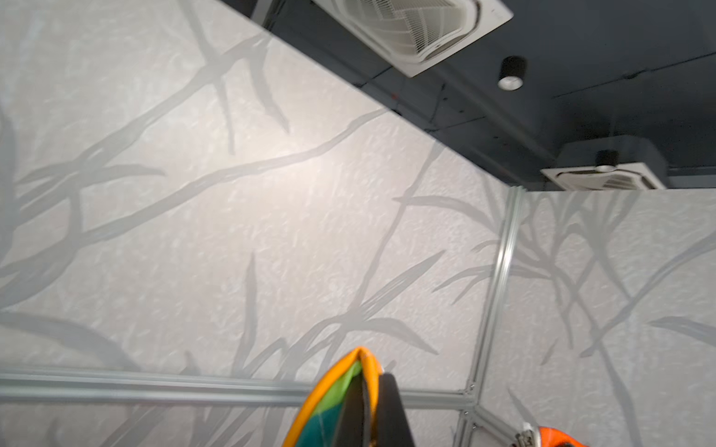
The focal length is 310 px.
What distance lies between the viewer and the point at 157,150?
48.1 centimetres

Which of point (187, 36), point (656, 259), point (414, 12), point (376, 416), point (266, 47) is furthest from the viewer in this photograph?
point (414, 12)

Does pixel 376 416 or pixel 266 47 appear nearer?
pixel 376 416

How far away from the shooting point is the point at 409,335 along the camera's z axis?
744 millimetres

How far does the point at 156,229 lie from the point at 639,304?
2.911 ft

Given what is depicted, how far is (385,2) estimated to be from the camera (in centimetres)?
188.0

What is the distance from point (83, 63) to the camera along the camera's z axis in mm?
432

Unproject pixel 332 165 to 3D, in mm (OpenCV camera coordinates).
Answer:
(-48, -107, 617)

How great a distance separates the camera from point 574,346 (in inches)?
26.74

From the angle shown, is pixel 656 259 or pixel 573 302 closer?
pixel 656 259

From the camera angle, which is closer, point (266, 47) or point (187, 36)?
point (187, 36)

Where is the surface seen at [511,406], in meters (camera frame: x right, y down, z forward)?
(0.379, 0.420, 0.762)

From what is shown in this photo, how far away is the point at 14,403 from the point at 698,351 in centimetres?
103.4

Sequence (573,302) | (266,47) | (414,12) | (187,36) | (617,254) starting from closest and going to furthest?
1. (187,36)
2. (266,47)
3. (617,254)
4. (573,302)
5. (414,12)

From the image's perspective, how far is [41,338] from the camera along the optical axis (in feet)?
1.437

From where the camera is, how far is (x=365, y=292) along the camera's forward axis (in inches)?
26.72

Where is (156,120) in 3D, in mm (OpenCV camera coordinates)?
(-297, -143, 476)

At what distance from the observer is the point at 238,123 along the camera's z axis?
0.529 metres

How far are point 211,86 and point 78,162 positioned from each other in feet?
0.662

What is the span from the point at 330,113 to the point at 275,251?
0.265 metres

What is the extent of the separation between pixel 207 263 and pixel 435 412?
0.643 metres

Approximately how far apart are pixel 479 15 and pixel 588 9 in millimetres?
1363

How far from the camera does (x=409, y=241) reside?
0.725m
